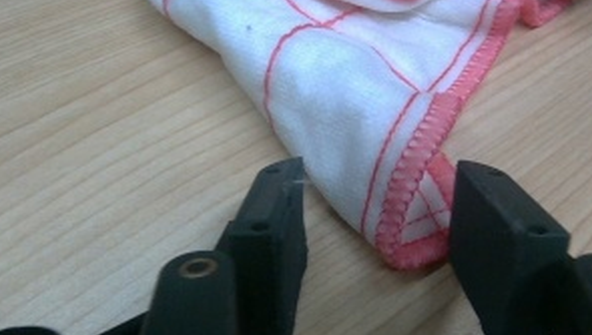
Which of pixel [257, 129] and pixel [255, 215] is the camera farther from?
pixel [257, 129]
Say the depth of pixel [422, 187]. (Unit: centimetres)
11
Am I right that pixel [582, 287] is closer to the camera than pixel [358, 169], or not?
yes
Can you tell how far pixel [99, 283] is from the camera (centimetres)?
11
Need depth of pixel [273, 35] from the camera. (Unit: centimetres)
11
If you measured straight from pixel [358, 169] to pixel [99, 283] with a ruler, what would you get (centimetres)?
7
